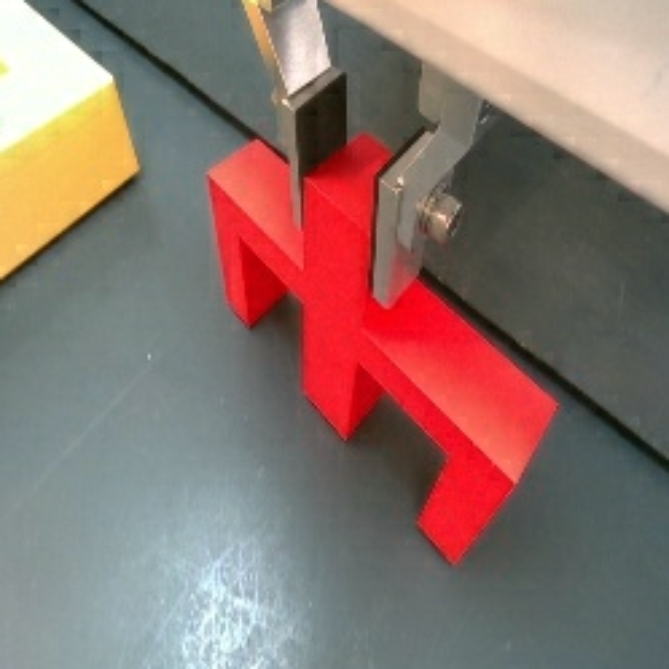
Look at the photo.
Q: Okay, how far behind pixel <232, 557> does pixel <55, 22> sit?
1: 17.9cm
2: 10.6cm
A: 1
Q: Along the viewing direction, how far away is pixel <390, 79>?
1: 25.2cm
2: 43.0cm
A: 1
Q: Which of pixel <205, 638> and pixel <100, 189> is the camera farther from?
1: pixel <205, 638>
2: pixel <100, 189>
A: 2
